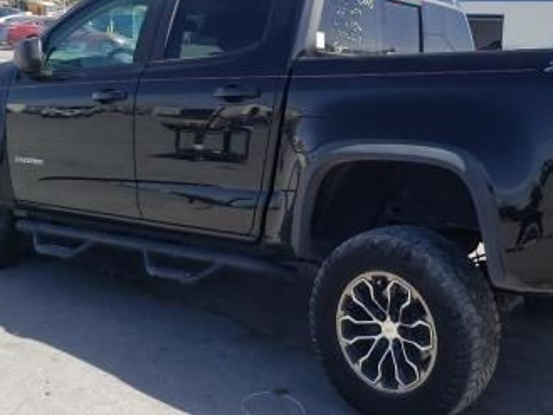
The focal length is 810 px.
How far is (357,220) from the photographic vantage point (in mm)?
4009

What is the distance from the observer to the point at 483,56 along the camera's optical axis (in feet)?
10.2

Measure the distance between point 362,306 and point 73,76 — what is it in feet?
7.86

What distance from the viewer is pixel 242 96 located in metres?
3.98

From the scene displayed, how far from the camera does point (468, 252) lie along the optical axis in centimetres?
378

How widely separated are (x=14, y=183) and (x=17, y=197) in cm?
9

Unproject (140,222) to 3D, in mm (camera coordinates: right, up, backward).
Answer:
(-747, -83, -4648)

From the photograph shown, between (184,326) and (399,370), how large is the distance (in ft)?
5.38

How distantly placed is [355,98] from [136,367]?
1732 millimetres

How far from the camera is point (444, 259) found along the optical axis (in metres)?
3.27

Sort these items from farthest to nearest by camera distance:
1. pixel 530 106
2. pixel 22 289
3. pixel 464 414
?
pixel 22 289 > pixel 464 414 > pixel 530 106

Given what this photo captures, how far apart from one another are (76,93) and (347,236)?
1.86 m

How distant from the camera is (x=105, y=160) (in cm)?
469

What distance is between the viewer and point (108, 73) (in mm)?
4706

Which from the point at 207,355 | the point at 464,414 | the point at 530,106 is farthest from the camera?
the point at 207,355

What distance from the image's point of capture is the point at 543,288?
3.06m

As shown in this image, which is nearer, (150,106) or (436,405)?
(436,405)

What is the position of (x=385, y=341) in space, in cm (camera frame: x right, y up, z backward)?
(47, -58, -347)

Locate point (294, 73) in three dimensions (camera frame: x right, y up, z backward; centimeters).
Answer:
(9, 63, -384)

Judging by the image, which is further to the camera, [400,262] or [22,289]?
[22,289]

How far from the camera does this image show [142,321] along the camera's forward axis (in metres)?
4.79

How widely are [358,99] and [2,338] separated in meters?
2.33

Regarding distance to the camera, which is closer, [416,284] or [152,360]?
[416,284]
